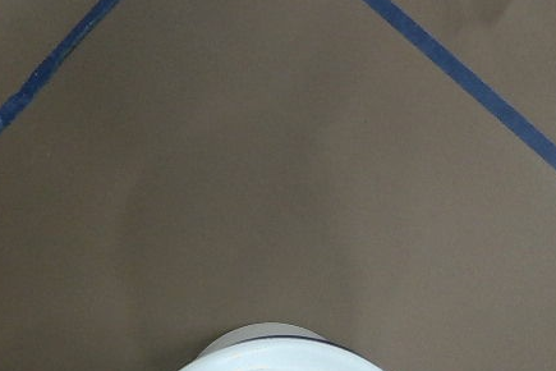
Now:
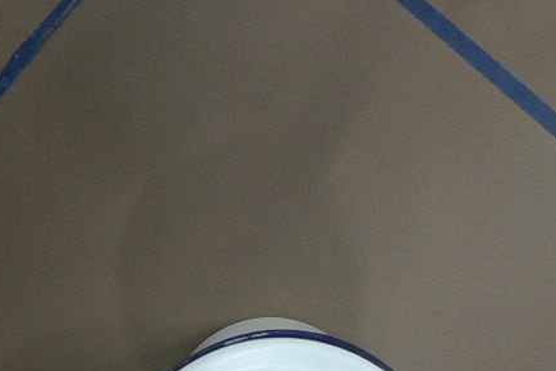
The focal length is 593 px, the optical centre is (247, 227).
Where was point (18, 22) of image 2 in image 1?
[37, 42]
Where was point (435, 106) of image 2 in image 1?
[428, 126]
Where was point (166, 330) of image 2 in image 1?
[174, 335]
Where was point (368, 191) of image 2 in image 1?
[366, 205]
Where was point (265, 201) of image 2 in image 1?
[268, 214]
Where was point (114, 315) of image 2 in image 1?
[125, 320]
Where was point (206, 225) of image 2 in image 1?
[213, 236]
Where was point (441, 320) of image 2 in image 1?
[433, 327]
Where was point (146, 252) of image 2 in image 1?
[156, 261]
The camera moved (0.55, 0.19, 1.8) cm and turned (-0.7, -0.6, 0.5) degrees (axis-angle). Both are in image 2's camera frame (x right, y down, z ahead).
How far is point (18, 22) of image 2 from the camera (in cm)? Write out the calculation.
In image 1: (37, 42)
Lens distortion: small
Corrected for the turn = (37, 42) rotated by (0.7, 0.6, -0.5) degrees = (42, 37)
Shift in x = 42 - 18 = 24 px
Pixels from centre = 42 - 247 = -205 px
Depth = (focal length × move right - pixels from centre × move ahead) / shift = (593 × 0.55 - (-205) × 1.8) / 24 = (326.15 - (-369)) / 24 = 695.15 / 24 = 29.0 cm
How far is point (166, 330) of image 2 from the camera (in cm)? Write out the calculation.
In image 1: (174, 335)
Lens distortion: small
Corrected for the turn = (174, 335) rotated by (0.7, 0.6, -0.5) degrees = (181, 328)
Shift in x = 181 - 166 = 15 px
Pixels from centre = 181 - 247 = -66 px
Depth = (focal length × move right - pixels from centre × move ahead) / shift = (593 × 0.55 - (-66) × 1.8) / 15 = (326.15 - (-118.8)) / 15 = 444.95 / 15 = 29.7 cm
